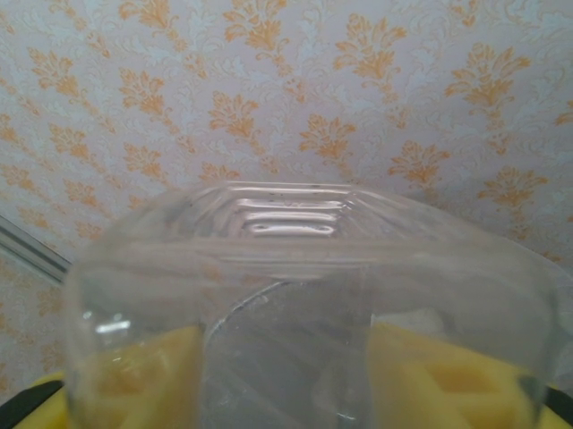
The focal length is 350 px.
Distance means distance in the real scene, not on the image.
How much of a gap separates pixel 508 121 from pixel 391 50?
0.392ft

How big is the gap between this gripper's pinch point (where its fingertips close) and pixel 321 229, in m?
0.299

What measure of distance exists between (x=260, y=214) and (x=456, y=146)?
0.213 metres

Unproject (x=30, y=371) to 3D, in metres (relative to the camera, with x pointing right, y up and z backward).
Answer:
(-0.432, -0.267, -0.578)

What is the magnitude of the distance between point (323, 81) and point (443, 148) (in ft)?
0.421

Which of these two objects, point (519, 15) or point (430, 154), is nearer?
point (519, 15)

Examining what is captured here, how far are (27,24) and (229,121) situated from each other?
202 millimetres

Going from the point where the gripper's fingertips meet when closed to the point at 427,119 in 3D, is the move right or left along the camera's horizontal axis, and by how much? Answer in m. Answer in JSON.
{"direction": "right", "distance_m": 0.121}

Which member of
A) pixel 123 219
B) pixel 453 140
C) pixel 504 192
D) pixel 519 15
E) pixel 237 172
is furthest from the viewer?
pixel 123 219

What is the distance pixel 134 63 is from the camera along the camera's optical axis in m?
0.326

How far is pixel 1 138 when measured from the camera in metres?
0.438

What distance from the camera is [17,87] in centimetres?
37.5

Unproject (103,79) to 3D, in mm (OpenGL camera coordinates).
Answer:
(-186, 132, -346)

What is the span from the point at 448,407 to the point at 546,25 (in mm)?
290

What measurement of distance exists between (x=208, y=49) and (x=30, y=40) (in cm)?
18.0

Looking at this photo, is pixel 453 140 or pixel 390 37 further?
pixel 453 140

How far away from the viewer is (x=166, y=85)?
0.337 m

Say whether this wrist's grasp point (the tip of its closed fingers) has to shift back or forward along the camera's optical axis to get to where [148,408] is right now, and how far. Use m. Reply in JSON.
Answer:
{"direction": "back", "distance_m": 0.038}

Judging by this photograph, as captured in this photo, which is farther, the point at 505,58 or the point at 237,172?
the point at 237,172

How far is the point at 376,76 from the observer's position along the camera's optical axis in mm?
291

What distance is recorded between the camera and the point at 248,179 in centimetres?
40.4

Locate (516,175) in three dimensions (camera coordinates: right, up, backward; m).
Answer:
(0.215, 0.034, -0.330)

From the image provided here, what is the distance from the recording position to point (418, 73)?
282mm

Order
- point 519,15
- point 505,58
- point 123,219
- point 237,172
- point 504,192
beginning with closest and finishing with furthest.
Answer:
point 519,15 < point 505,58 < point 504,192 < point 237,172 < point 123,219

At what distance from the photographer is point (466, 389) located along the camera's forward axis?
0.221 ft

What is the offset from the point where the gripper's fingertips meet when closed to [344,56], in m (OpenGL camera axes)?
(0.044, 0.162, -0.191)

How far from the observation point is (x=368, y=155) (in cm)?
34.7
